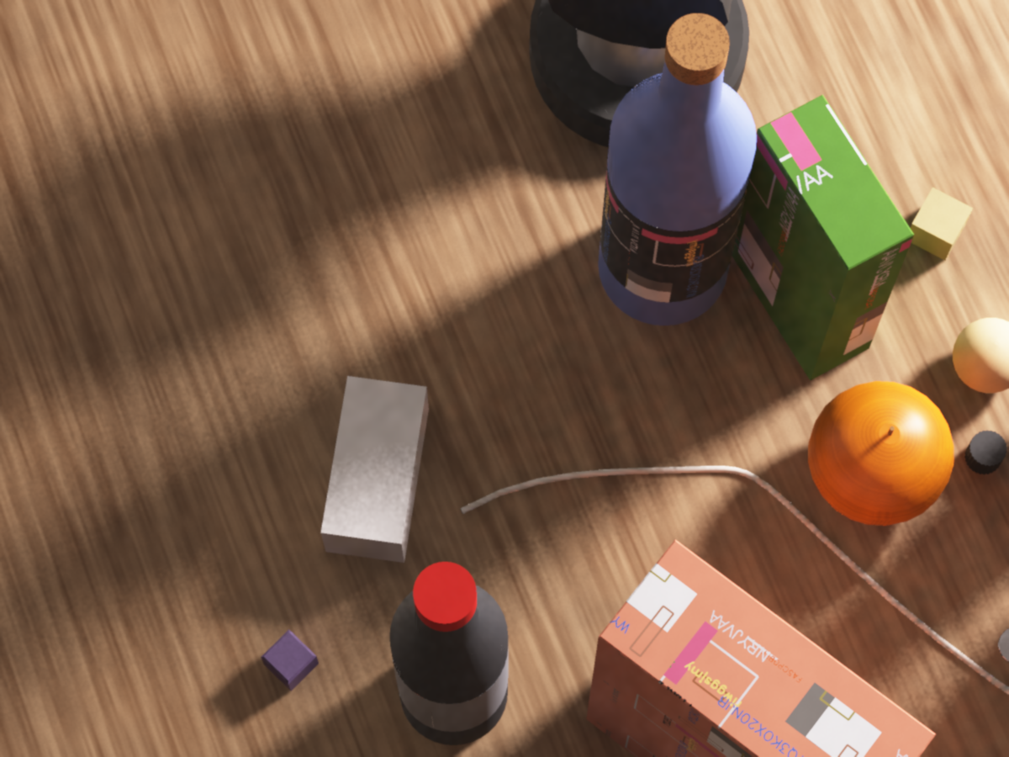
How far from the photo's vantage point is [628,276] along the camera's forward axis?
4.953 ft

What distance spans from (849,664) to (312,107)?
0.455 meters

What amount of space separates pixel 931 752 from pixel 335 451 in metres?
0.368

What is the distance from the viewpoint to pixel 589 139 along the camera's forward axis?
62.78 inches

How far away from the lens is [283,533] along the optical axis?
1526mm

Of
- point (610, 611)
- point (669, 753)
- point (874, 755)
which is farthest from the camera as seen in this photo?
point (610, 611)

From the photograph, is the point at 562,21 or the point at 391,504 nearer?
the point at 391,504

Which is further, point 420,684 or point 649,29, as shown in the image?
point 649,29

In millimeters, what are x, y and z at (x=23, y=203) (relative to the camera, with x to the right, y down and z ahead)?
(-283, -103, 1589)

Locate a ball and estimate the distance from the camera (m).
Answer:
[984, 355], 1.516 m

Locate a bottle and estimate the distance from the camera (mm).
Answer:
(450, 656), 1329 mm

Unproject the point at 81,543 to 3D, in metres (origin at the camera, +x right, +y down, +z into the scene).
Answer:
(-0.239, 0.093, 1.524)

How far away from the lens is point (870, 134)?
5.257ft

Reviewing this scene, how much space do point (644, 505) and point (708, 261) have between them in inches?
5.89

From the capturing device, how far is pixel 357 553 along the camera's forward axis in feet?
4.975

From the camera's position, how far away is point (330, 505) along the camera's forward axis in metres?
1.488

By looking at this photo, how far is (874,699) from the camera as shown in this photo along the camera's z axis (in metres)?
1.287

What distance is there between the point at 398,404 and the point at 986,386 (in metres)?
0.332

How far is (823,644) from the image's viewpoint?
4.940 ft
